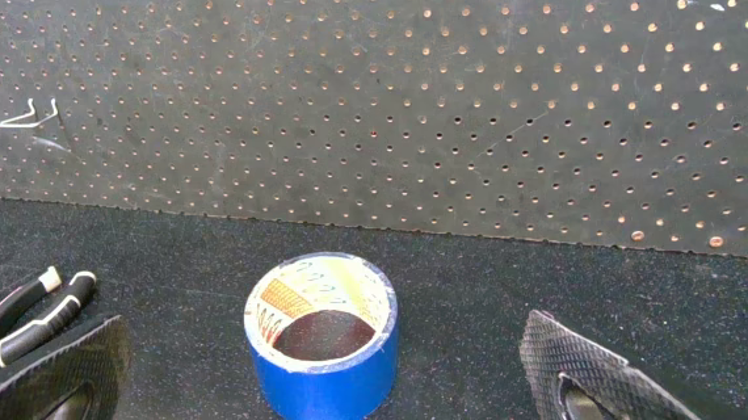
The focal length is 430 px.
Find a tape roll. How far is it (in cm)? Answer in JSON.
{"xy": [320, 302], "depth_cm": 29.9}
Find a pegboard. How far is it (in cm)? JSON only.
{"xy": [492, 93], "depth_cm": 31.2}
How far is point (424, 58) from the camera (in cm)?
31.3
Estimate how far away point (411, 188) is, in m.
0.362
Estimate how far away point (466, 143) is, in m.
0.333
